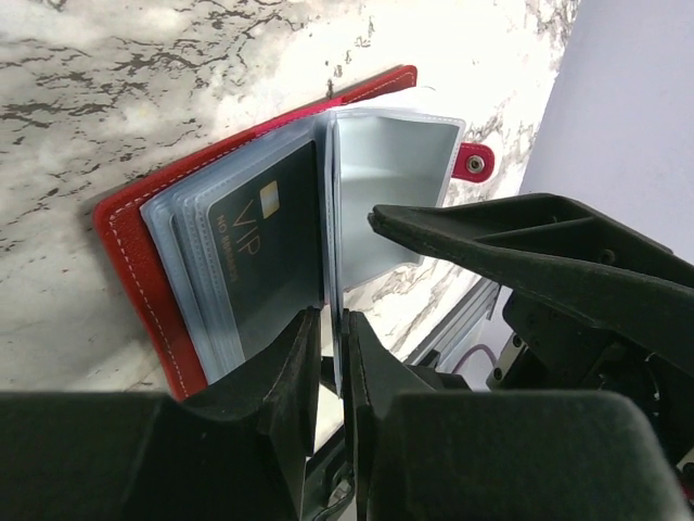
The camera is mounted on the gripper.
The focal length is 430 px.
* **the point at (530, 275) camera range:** 130 millimetres
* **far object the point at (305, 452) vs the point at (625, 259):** The point at (625, 259)
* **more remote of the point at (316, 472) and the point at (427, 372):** The point at (316, 472)
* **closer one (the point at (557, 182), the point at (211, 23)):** The point at (211, 23)
